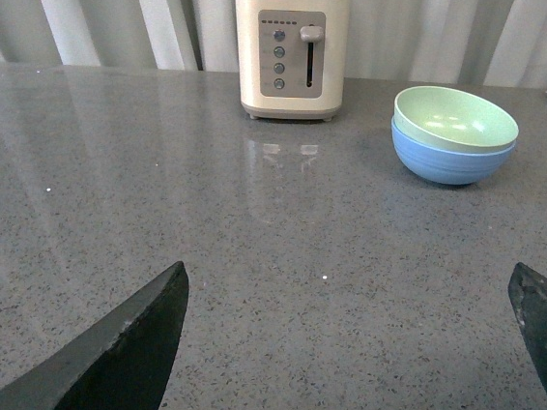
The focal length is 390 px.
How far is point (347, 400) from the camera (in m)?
0.225
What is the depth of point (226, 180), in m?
0.430
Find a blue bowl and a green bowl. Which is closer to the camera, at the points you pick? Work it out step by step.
Blue bowl: at (449, 161), depth ≈ 38.9 cm
Green bowl: at (454, 118), depth ≈ 48.6 cm
Depths: 38.9 < 48.6
Closer: blue bowl
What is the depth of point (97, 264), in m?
0.311
